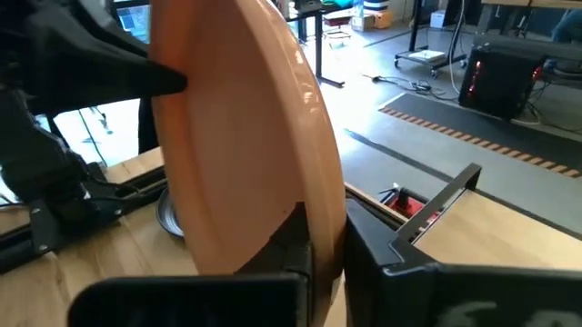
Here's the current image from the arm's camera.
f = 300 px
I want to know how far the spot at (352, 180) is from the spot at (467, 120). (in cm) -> approximately 131.4 cm
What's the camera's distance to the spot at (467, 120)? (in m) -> approximately 2.488 m
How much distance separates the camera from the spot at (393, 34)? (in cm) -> approximately 466.1 cm
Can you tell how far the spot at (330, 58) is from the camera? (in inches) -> approximately 155.8 in
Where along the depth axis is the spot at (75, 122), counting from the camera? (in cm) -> approximately 283.9 cm
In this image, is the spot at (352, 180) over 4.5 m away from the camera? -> no
